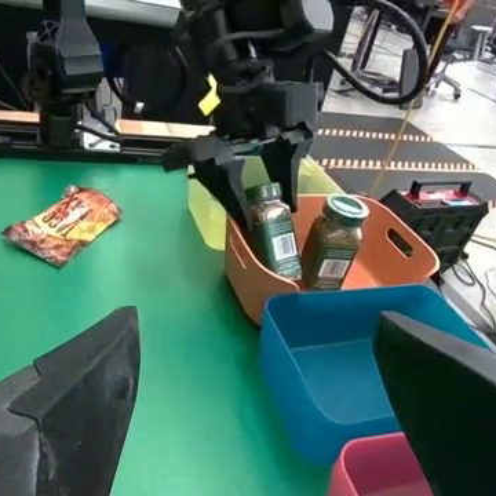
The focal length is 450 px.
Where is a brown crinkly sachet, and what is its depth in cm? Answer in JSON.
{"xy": [65, 228], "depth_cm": 48.7}
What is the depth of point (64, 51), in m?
0.539
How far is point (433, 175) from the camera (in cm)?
326.9
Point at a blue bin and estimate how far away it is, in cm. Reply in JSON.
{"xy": [321, 378], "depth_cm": 40.1}
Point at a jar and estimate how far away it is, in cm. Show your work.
Position in the image: (331, 247)
Opposite edges: (308, 233), (355, 253)
Size in pixels = sqrt((355 - 308)^2 + (253 - 233)^2) = 51 px
True size ≈ 5.1 cm
Depth = focal length * true size / size in pixels = 450 * 5.1 / 51 = 45.0 cm
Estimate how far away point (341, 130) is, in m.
3.741
